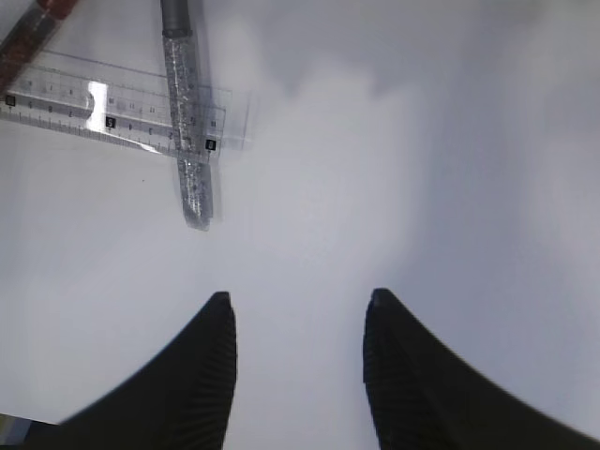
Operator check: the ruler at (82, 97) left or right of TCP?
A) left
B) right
A)
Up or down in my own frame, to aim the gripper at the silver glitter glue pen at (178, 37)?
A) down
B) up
B)
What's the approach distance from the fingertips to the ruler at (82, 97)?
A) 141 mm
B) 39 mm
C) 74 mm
A)
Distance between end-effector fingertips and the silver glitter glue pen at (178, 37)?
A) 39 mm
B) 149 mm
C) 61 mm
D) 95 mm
B)
